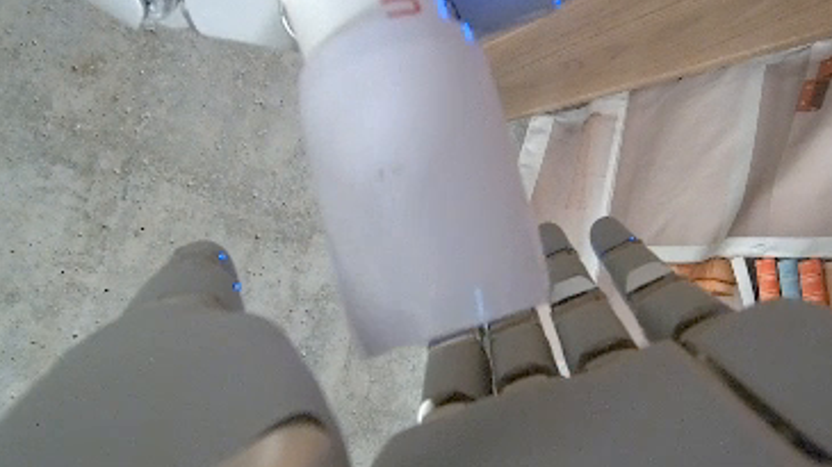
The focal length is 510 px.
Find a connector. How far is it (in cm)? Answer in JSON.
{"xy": [397, 156], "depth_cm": 7.5}
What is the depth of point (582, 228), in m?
0.722
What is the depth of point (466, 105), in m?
0.079
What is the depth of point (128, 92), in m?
0.634
